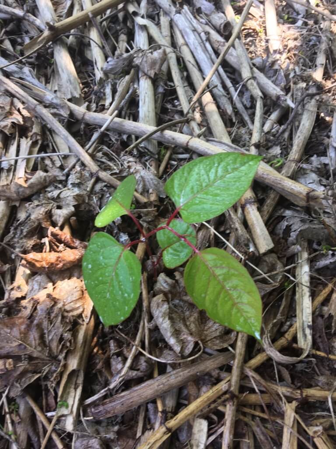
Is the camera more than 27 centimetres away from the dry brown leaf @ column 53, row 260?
Yes
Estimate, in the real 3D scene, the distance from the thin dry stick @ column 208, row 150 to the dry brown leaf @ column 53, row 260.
19.2 centimetres
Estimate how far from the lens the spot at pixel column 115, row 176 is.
42.2 centimetres
